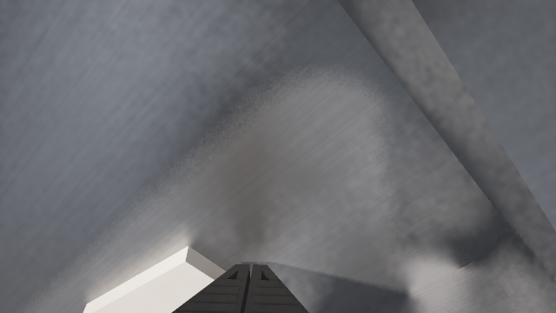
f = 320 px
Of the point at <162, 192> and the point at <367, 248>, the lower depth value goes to the point at <162, 192>.
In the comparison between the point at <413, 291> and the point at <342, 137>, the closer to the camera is the point at <342, 137>.
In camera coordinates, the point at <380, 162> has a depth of 8.9 cm.
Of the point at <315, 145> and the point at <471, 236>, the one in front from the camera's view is the point at <315, 145>.
